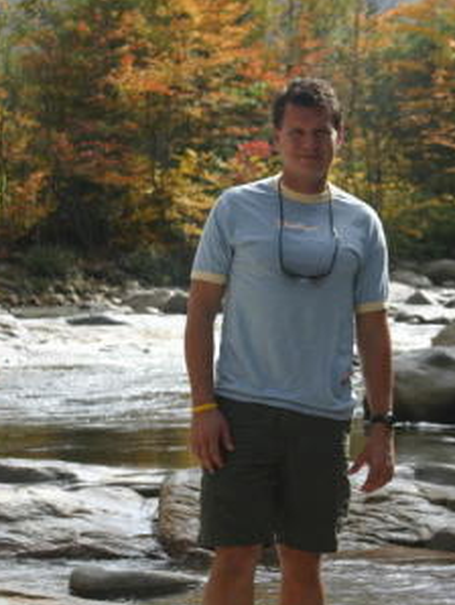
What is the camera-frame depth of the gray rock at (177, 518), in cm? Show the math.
Edges: (179, 469), (177, 558)
Actual span across the line of sight ≈ 33.9 cm
Span in the image = sqrt((179 - 177)^2 + (558 - 469)^2) = 89 px
Focal length ≈ 1400 px
Distance = focal length * actual span / span in the image = 1400 * 33.9 / 89 = 533.3 cm
